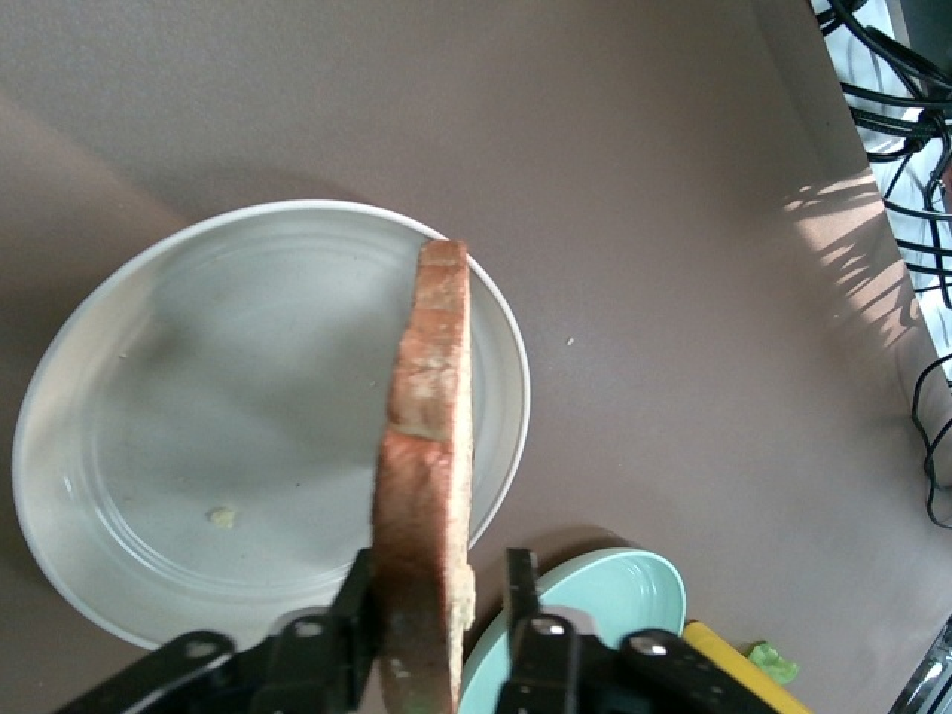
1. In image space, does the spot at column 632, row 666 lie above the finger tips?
no
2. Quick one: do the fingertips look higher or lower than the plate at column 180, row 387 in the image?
lower
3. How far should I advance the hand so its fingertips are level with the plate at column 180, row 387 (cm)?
roughly 5.8 centimeters
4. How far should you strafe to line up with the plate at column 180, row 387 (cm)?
left 10.4 centimeters
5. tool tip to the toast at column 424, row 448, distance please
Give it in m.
roughly 0.063 meters
